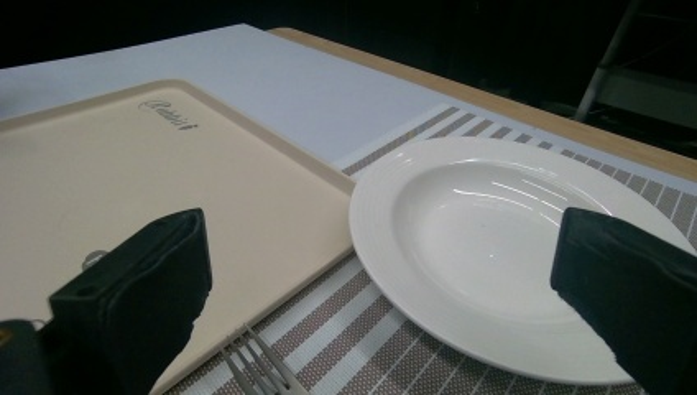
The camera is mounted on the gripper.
which is nearer, the surface at (x=124, y=269) or the surface at (x=466, y=58) The surface at (x=124, y=269).
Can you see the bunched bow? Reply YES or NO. NO.
Guess how far the plate near (x=508, y=239) is from the lens. Use mm. Approx. 261 mm.
